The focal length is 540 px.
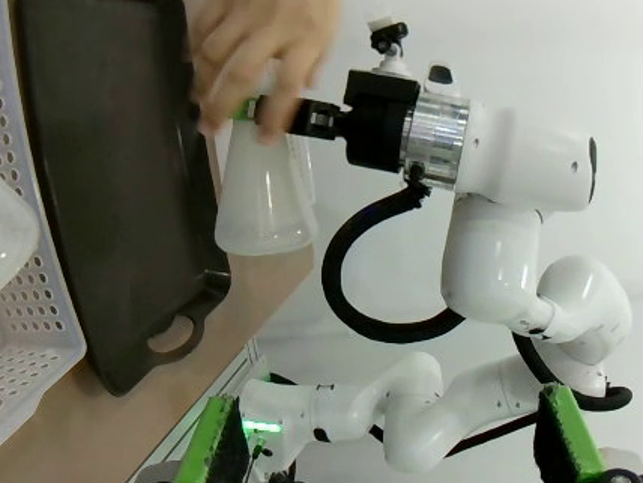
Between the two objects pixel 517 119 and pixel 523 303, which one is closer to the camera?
pixel 517 119

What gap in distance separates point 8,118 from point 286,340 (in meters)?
1.612

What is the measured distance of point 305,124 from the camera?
0.470m

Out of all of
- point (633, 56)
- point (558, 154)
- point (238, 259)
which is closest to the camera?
point (558, 154)

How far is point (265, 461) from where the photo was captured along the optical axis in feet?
3.404

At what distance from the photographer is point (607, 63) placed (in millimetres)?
1397

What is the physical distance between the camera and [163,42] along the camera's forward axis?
24.19 inches

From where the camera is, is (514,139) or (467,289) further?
(467,289)

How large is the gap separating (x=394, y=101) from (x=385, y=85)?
0.018 m

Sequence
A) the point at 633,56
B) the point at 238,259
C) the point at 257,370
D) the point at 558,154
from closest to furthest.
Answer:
the point at 558,154 → the point at 238,259 → the point at 257,370 → the point at 633,56

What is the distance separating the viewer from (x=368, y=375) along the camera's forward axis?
1.819m

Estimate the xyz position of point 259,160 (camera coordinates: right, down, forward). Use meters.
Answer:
(-0.059, -0.076, 0.503)

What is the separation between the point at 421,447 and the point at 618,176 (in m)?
1.077

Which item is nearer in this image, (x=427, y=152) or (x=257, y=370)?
(x=427, y=152)

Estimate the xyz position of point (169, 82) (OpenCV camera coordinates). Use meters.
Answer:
(-0.189, -0.193, 0.630)

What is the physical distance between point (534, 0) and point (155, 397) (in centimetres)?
147.1

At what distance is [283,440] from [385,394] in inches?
8.66

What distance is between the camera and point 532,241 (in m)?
0.499

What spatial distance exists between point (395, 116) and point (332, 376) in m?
1.503

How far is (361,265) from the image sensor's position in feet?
5.765

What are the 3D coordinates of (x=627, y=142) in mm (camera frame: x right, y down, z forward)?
(912, -300, 1433)

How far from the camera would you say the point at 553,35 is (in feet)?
4.681

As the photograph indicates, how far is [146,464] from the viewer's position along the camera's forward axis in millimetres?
520
